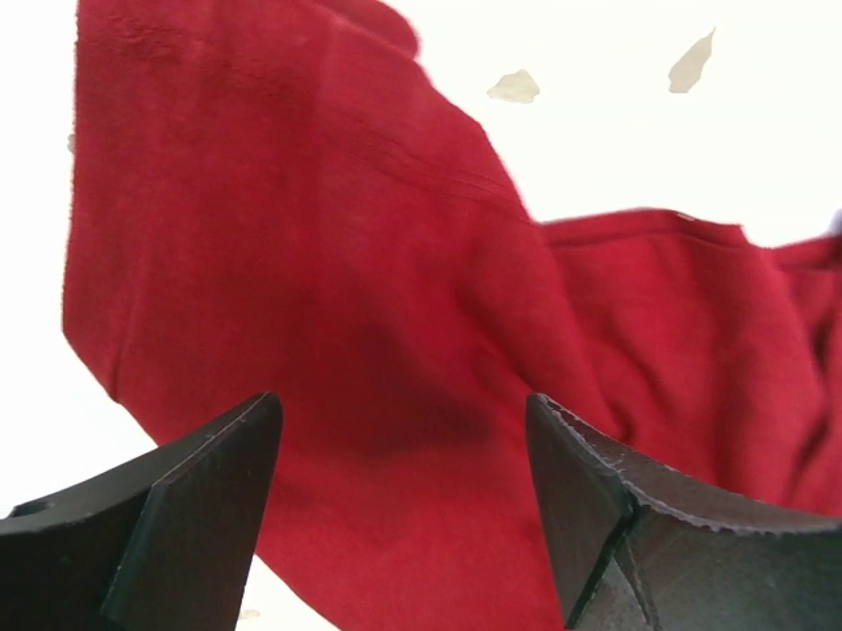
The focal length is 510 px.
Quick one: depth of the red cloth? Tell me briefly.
0.144 meters, roughly.

